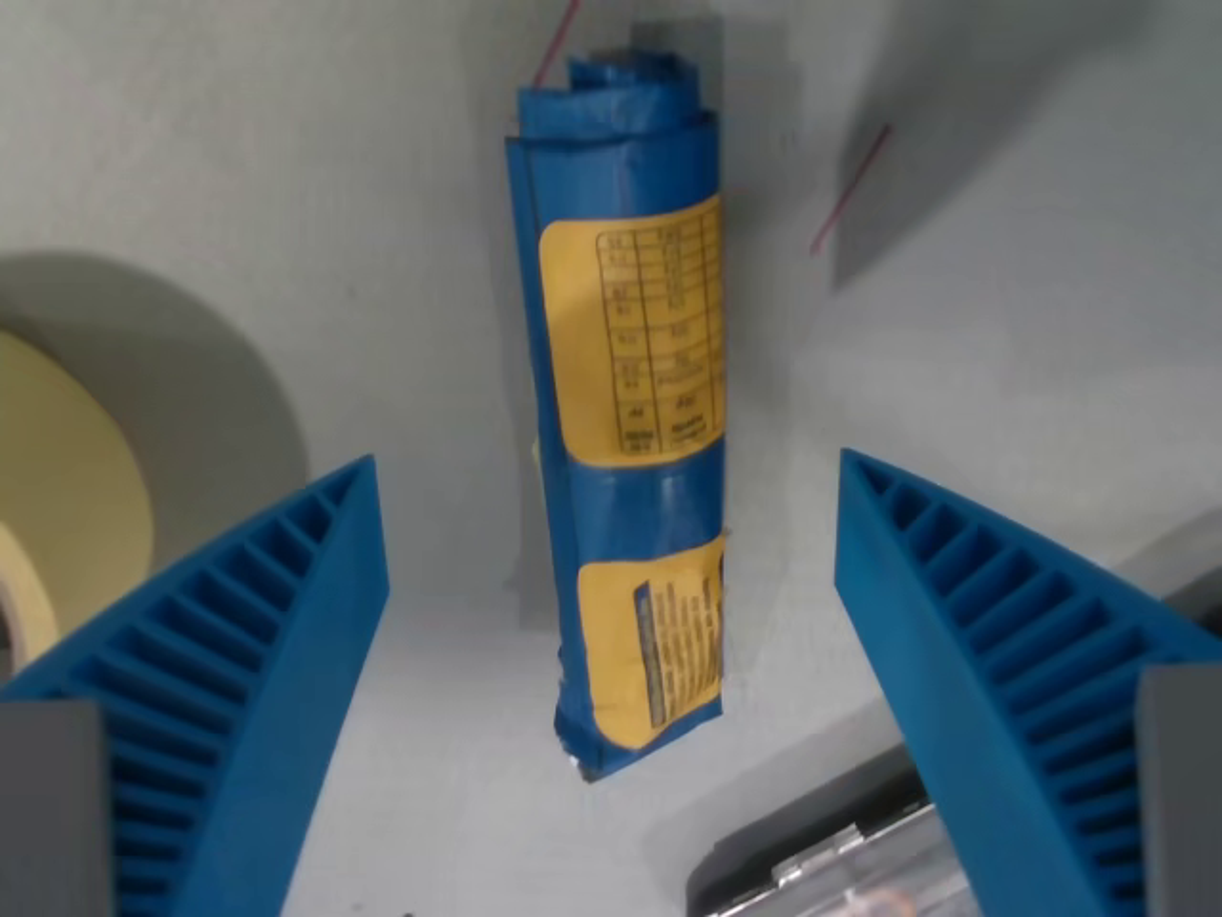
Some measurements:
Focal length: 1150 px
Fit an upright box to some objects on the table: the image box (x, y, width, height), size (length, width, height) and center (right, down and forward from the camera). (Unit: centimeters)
1. blue wrapped package: [508, 52, 218, 727]; [14.8, 3.9, 3.4]; [0.3, -0.3, 23.8] cm

